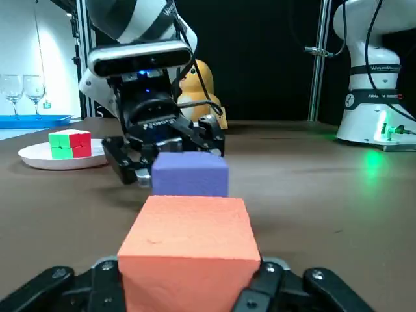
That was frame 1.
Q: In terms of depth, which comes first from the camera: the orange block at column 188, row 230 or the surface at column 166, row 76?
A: The orange block at column 188, row 230
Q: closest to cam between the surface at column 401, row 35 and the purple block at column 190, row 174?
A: The purple block at column 190, row 174
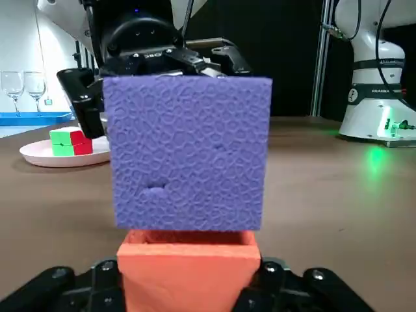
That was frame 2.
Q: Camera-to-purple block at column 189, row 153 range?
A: 8.9 centimetres
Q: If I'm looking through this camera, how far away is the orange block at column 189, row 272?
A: 10.0 centimetres
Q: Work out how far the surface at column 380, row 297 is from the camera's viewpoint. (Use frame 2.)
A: 16.3 centimetres
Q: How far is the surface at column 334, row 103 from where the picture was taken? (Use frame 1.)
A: 118.3 centimetres
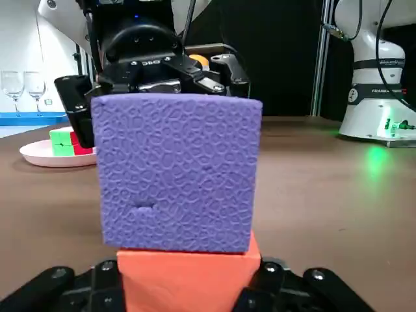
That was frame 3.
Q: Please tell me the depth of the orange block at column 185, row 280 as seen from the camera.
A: 10.3 centimetres
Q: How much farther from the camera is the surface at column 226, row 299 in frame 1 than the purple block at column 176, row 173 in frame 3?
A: 2.5 centimetres
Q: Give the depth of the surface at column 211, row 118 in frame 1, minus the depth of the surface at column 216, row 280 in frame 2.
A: 20.4 centimetres
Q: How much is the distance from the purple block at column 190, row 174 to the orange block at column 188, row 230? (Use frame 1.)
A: 7.3 centimetres
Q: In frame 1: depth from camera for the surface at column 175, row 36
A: 36.9 centimetres
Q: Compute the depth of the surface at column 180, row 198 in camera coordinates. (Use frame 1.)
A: 16.1 centimetres
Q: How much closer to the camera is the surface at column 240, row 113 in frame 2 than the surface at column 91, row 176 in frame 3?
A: 29.4 centimetres
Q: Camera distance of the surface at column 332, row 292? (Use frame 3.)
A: 8.8 centimetres
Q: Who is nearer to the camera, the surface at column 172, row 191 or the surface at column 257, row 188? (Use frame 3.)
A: The surface at column 172, row 191
